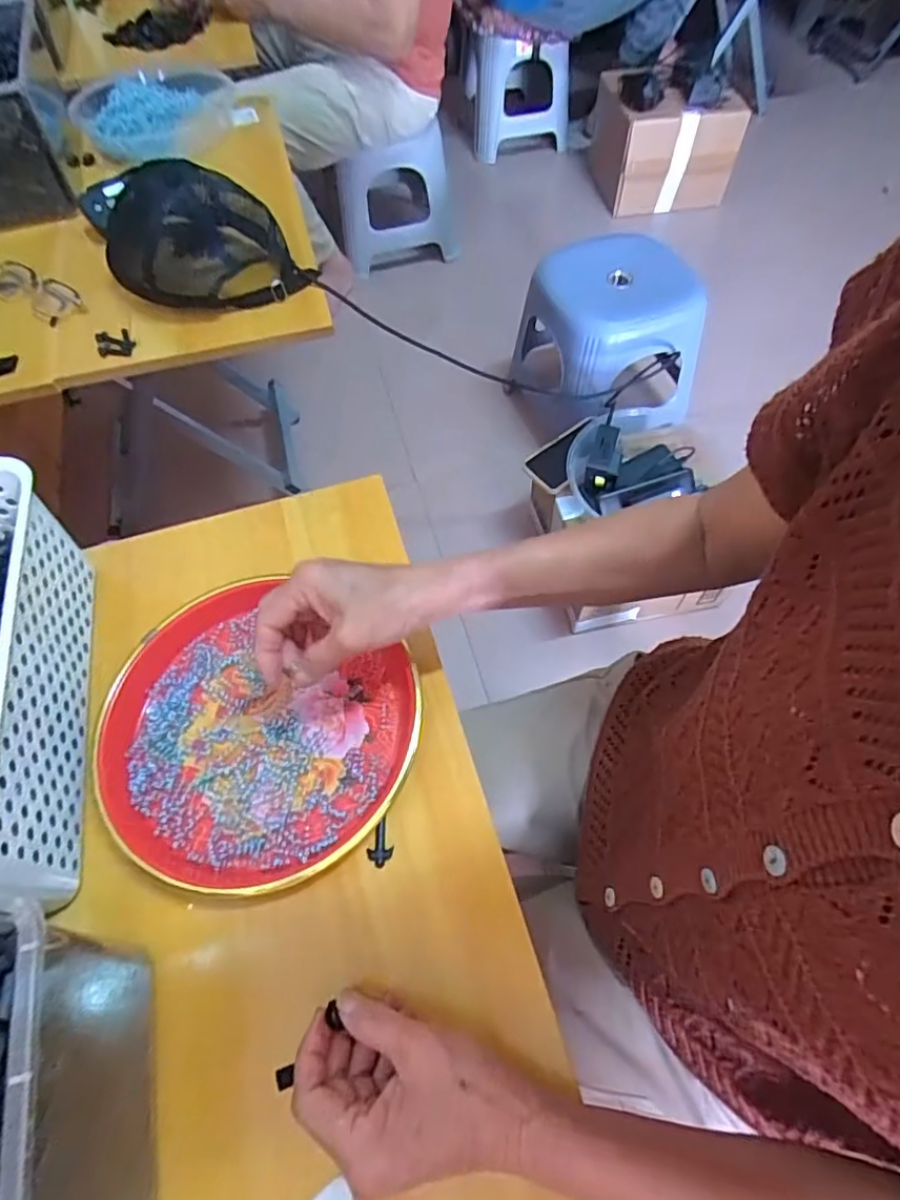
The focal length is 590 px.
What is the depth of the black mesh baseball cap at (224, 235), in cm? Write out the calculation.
Edge pixels: (110, 272), (317, 272)
Physical size ≈ 22.3 cm
Size in pixels = 317 − 110 = 207 px
Distance = focal length × physical size ÷ size in pixels = 590 × 22.3 ÷ 207 = 63.6 cm
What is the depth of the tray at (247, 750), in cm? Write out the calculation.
Edge pixels: (95, 736), (419, 736)
Physical size ≈ 22.9 cm
Size in pixels = 419 − 95 = 324 px
Distance = focal length × physical size ÷ size in pixels = 590 × 22.9 ÷ 324 = 41.7 cm
